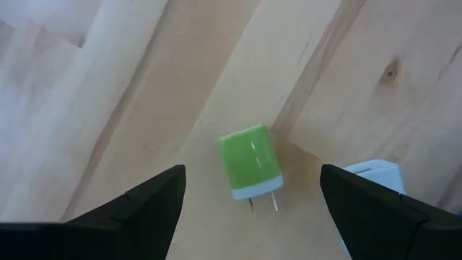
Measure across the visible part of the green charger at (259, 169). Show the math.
Real size ≈ 2.8 cm
Edge pixels: (228, 178), (278, 164)
Size in pixels = √((278 - 228)² + (178 - 164)²) = 52 px
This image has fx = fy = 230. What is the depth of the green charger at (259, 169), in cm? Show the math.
Depth = focal length × real size / size in pixels = 230 × 2.8 / 52 = 12.4 cm
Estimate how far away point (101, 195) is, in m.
0.15
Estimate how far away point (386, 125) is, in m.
0.14
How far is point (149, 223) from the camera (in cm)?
7.1
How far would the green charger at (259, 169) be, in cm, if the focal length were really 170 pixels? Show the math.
Depth = focal length × real size / size in pixels = 170 × 2.8 / 52 = 9.2 cm
